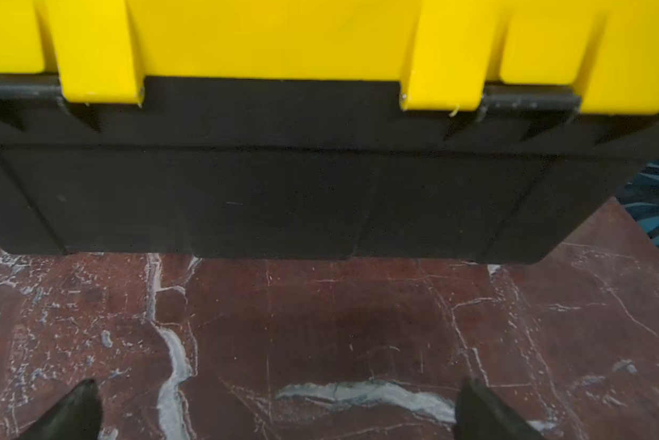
- What about the closed yellow-and-black toolbox at (x=271, y=187), within 20 centimeters of the jaw tips?
- yes
